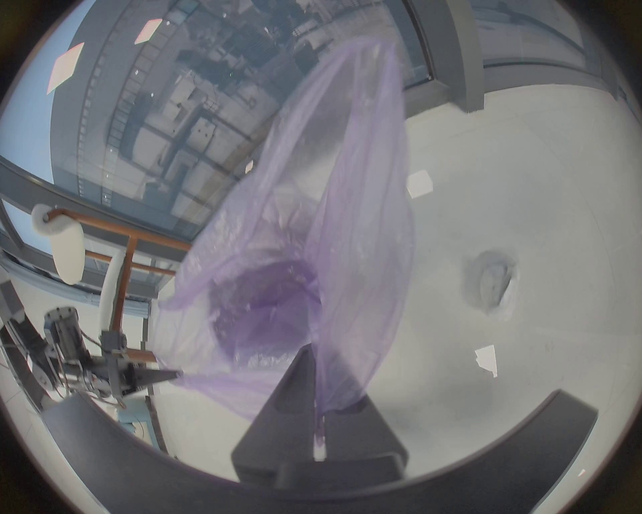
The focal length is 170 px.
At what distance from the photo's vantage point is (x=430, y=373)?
24.4cm

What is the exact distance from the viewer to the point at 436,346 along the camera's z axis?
0.837ft

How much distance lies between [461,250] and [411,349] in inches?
8.15

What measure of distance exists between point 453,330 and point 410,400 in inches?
5.97

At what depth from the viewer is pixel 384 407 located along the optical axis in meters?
0.26

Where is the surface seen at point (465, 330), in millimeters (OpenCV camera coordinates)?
(256, 124, 234)

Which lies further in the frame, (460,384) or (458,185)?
(458,185)

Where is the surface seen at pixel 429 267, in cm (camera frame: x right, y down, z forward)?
(20.9, 1.6, 29.8)

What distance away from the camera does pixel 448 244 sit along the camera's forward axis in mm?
285

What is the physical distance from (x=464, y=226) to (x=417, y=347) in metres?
0.25

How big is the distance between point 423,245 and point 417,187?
0.442ft

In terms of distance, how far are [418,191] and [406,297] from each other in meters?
0.23

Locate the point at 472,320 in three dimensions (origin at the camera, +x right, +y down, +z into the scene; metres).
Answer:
(0.266, 0.108, 0.232)

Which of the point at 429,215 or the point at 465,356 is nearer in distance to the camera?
the point at 465,356

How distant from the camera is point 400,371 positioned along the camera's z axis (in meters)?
0.28

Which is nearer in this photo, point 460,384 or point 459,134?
point 460,384

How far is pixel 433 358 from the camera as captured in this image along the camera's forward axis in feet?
0.82

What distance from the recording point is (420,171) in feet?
1.11

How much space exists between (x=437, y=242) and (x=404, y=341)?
20.0 cm

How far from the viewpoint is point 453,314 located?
253 mm

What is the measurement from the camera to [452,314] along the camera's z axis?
25.5 centimetres
